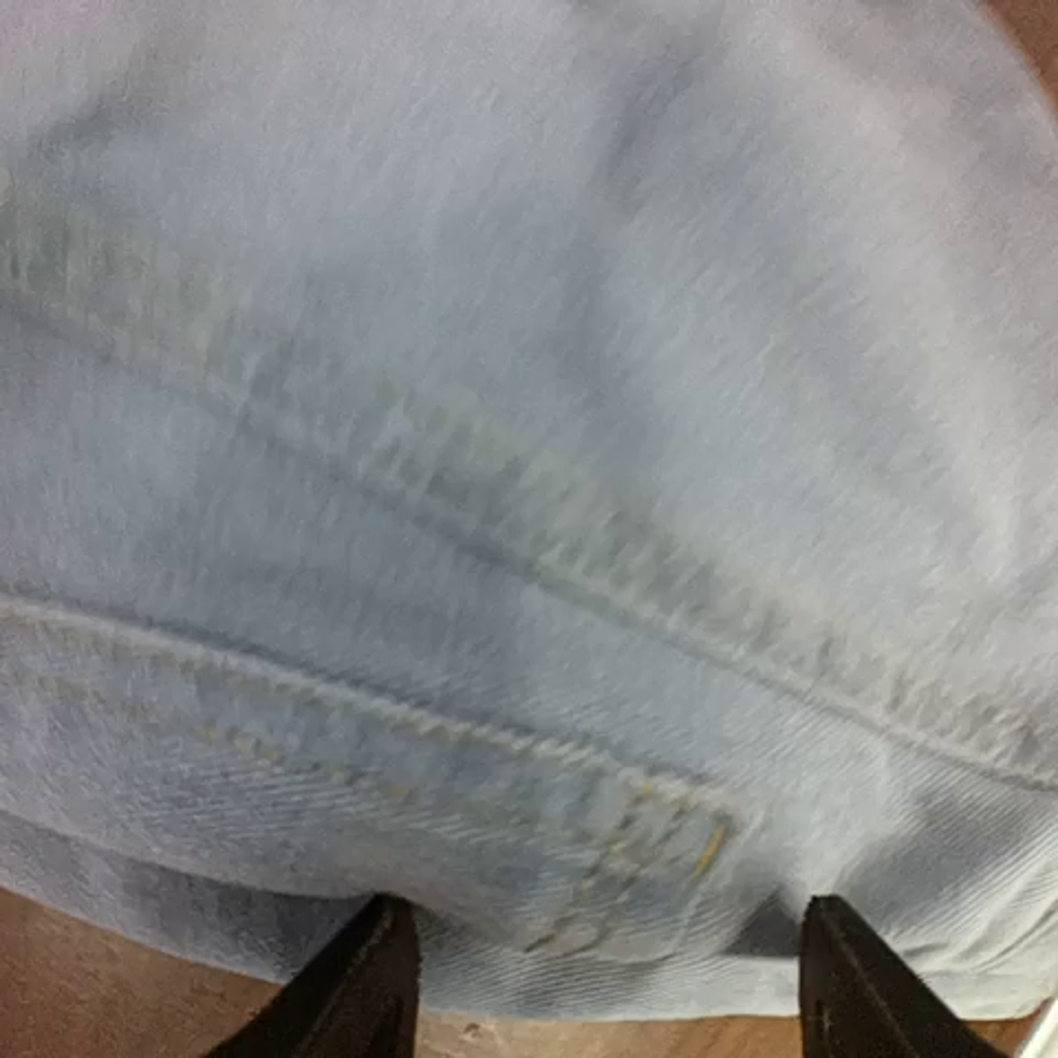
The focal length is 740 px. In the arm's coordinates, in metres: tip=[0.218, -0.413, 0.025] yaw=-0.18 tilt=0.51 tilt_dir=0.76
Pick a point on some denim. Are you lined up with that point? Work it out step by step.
Denim: at (541, 397)
Going straight down, the gripper lands at: (601, 926)
Offset right in the image ≈ -0.008 m
Offset up in the image ≈ 0.072 m
Image right, in the arm's axes = (cos(yaw), sin(yaw)) = (cos(-0.18), sin(-0.18)) = (0.984, -0.179)
Image up, in the arm's axes = (-sin(yaw), cos(yaw)) = (0.179, 0.984)
Move = offset right × image right + offset up × image up = -0.008 × (0.984, -0.179) + 0.072 × (0.179, 0.984) = (0.005, 0.072) m
Goal = tip + move = (0.218, -0.413) + (0.005, 0.072) = (0.223, -0.341) m
Length of the move = √(0.005² + 0.072²) = 0.072 m
Lined up (within 0.02 m)? 0.072 ≥ 0.02, so no
